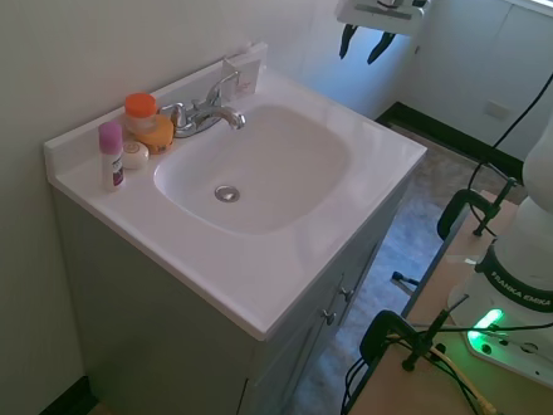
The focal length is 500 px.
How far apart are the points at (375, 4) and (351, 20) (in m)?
0.060
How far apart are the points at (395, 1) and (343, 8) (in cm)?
10.8
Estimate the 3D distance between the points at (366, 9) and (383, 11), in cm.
4.2
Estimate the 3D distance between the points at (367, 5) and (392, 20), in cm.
7.4
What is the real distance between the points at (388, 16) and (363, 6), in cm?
6.6
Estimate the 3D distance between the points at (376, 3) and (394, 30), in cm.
9.3
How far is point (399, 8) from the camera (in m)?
1.095
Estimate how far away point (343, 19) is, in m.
1.112
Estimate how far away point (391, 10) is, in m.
1.105
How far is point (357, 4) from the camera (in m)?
1.088
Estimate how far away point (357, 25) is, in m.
1.135
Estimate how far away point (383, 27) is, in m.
1.133
